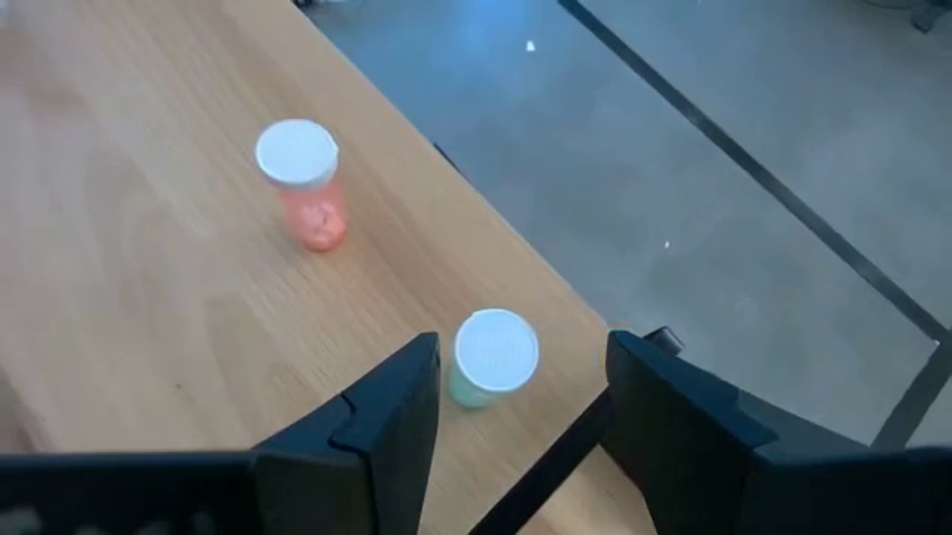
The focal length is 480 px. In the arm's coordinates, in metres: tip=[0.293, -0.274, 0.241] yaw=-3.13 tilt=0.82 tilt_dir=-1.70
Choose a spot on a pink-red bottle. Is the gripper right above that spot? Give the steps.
Pink-red bottle: pixel (295, 150)
Going straight down, the gripper lands at: (502, 387)
Gap right in the picture: about -0.072 m
Gap up in the picture: about 0.078 m
Picture right, in the arm's axes = (cos(yaw), sin(yaw)) = (cos(-3.13), sin(-3.13)) = (-1.000, -0.012)
Picture up, in the arm's axes = (-sin(yaw), cos(yaw)) = (0.012, -1.000)
Move = gap right * picture right + gap up * picture up = -0.072 * (-1.000, -0.012) + 0.078 * (0.012, -1.000) = (0.073, -0.077) m
Target = tip + move = (0.293, -0.274) + (0.073, -0.077) = (0.366, -0.351) m
Length of the move = sqrt(0.073^2 + (-0.077)^2) = 0.106 m
Lined up (within 0.02 m)? 0.106 >= 0.02, so no
